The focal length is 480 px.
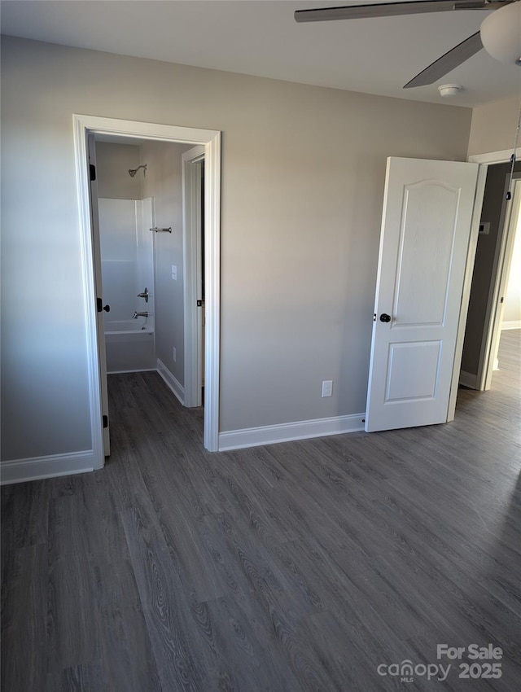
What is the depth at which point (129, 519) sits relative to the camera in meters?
2.64

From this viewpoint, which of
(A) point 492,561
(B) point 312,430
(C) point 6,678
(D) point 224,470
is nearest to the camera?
(C) point 6,678

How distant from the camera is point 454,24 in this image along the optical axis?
2.17m

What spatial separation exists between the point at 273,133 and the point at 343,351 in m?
1.68

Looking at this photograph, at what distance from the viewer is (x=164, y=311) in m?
4.97

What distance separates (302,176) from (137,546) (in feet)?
8.38

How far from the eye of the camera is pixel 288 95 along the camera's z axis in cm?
318

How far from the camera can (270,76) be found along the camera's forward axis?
3074 millimetres

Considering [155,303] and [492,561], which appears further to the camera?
[155,303]

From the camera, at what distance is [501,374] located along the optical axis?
5781 mm

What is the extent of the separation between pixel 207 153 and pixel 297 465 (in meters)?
2.17

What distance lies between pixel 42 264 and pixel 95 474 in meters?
1.37

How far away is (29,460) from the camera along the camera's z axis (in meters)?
2.99

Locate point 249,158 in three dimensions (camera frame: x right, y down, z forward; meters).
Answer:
(-0.07, -1.24, 3.16)

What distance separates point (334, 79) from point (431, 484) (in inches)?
107

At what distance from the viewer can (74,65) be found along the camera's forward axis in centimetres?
265

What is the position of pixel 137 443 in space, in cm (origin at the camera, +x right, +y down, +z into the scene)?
(-92, 73, 357)

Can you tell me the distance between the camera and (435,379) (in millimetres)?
4000

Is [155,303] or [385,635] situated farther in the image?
[155,303]

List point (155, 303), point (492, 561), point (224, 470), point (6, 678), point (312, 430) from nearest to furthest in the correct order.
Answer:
point (6, 678) < point (492, 561) < point (224, 470) < point (312, 430) < point (155, 303)

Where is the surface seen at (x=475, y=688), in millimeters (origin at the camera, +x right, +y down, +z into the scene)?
(784, 1246, 1736)

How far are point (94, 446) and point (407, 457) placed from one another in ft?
7.25

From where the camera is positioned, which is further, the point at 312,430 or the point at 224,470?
the point at 312,430
